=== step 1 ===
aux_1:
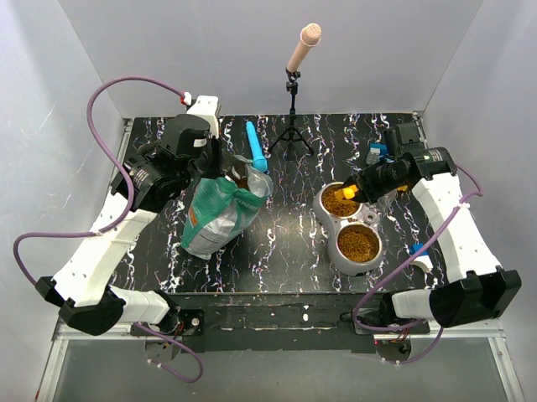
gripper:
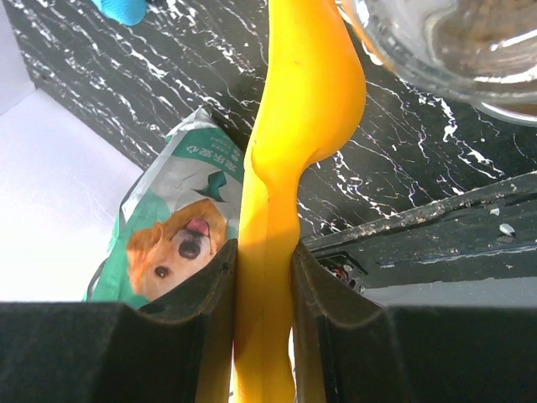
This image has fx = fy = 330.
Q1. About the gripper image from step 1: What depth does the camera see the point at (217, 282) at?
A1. 0.095 metres

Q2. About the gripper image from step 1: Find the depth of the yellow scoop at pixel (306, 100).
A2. 0.119 metres

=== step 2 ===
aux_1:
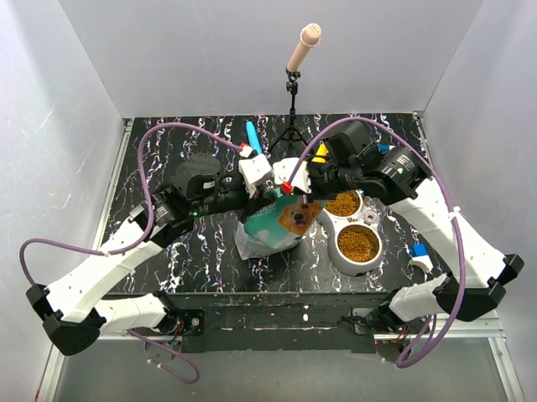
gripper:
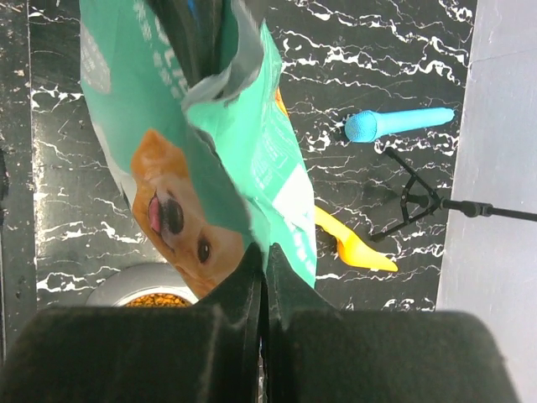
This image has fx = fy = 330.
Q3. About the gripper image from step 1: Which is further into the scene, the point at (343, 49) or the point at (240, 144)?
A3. the point at (240, 144)

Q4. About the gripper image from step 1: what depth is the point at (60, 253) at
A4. 0.766 metres

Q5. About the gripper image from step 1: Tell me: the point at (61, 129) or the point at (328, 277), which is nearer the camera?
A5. the point at (328, 277)

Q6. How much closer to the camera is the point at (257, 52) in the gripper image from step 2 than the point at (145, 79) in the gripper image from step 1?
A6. 0.437 metres

